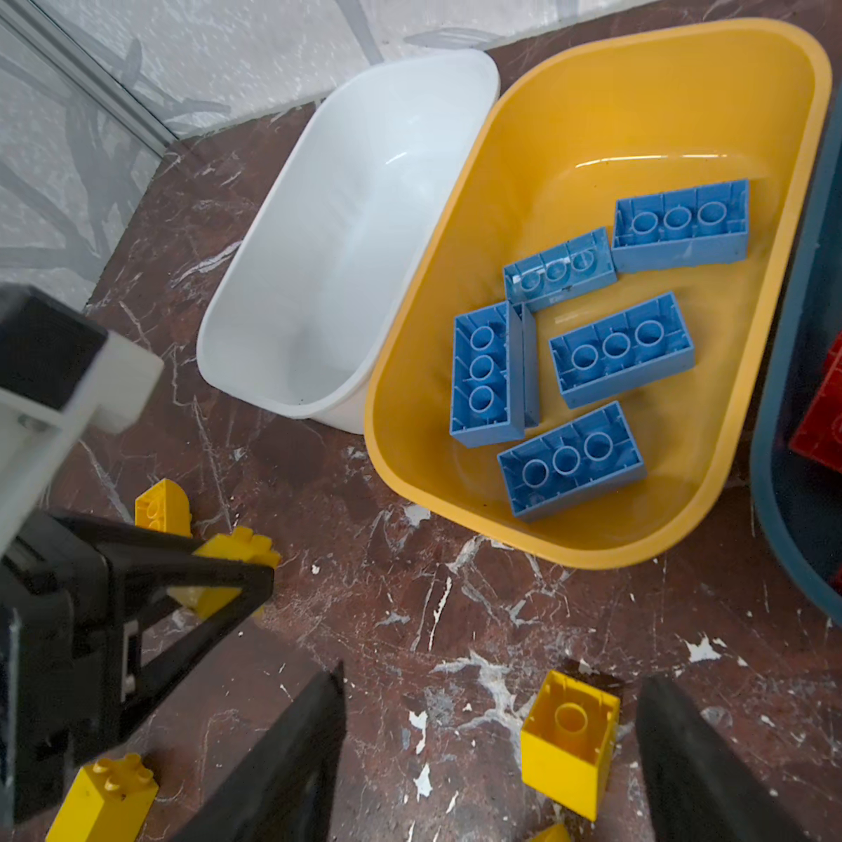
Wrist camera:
In a depth image where larger numbers mean farther from the camera, which would have the larger value, the toppled yellow block at 161,506 or the yellow brick at 568,729?
Answer:
the toppled yellow block
Should I advise someone starting from the toppled yellow block at 161,506 to search to the left in the image for the yellow brick at 568,729?
Answer:
no
If the toppled yellow block at 161,506 and the yellow brick at 568,729 were accidentally swapped, on which side of the yellow brick at 568,729 would the toppled yellow block at 161,506 then be, right or left?
Answer:
right
